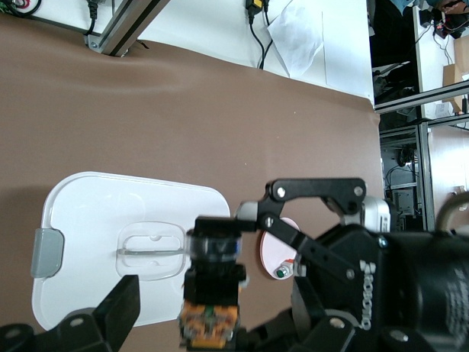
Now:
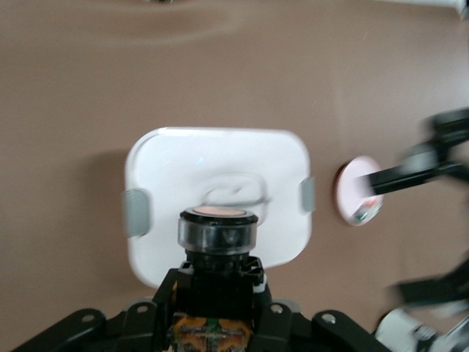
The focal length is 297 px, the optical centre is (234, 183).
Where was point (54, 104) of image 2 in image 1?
out of view
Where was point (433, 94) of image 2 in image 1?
[350, 168]
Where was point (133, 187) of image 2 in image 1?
[48, 225]
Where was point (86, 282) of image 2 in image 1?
out of view
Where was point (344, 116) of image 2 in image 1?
[272, 178]
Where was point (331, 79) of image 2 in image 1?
[263, 144]
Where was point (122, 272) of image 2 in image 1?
[20, 318]
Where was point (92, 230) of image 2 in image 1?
out of view
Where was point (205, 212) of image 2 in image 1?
moved
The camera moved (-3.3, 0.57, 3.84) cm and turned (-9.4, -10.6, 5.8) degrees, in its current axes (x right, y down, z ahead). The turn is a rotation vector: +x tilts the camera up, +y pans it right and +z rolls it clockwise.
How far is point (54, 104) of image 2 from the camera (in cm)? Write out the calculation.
In image 1: out of view, so can't triangulate
Estimated depth ≈ 49.3 cm
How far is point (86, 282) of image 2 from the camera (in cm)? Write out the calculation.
In image 1: out of view, so can't triangulate
Estimated depth ≈ 52.2 cm
